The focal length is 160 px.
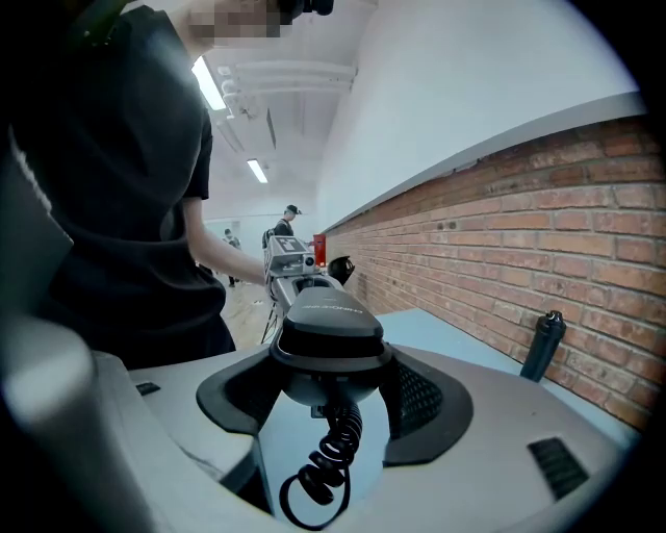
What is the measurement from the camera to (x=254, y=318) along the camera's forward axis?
253.6 centimetres

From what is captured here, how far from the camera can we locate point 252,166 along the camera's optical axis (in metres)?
2.778

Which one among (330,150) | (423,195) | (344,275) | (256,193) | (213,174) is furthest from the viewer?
(256,193)

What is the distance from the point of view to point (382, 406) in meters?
0.290

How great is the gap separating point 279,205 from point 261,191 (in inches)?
27.55

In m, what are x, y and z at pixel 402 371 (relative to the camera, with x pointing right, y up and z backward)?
(0.041, -0.058, -0.078)

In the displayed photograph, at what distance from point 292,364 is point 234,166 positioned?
4708 millimetres

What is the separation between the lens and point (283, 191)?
4208 mm

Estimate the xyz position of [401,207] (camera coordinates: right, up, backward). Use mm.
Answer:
(435, 393, -909)

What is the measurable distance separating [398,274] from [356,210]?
70.2 centimetres

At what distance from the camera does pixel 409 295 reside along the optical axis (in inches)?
35.31

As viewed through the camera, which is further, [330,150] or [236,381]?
[330,150]

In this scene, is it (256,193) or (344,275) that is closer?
(344,275)

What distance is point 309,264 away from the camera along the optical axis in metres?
0.299

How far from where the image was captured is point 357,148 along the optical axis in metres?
1.159

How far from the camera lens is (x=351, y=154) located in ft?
4.313

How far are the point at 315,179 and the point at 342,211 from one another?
305.5 cm
